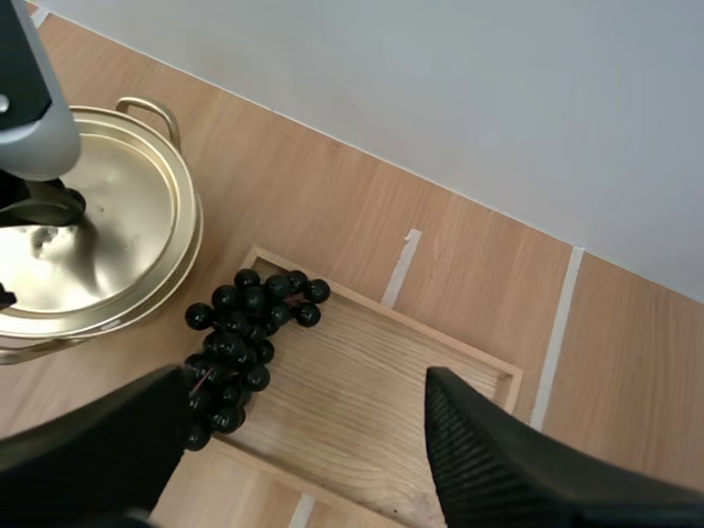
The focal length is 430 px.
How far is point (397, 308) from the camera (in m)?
0.40
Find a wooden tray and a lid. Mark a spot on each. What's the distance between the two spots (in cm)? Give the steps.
Wooden tray: pixel (336, 422), depth ≈ 35.1 cm
Lid: pixel (79, 275), depth ≈ 29.9 cm
Difference in the image plane ≈ 21.7 cm
Depth difference = 35.1 - 29.9 = 5.2 cm
Total distance = √(difference in the image plane² + depth difference²) = √(21.7² + 5.2²) = 22.3 cm
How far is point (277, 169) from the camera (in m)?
0.43
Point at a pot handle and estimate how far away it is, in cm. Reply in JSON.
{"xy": [145, 103], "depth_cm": 32.8}
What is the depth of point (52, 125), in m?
0.14
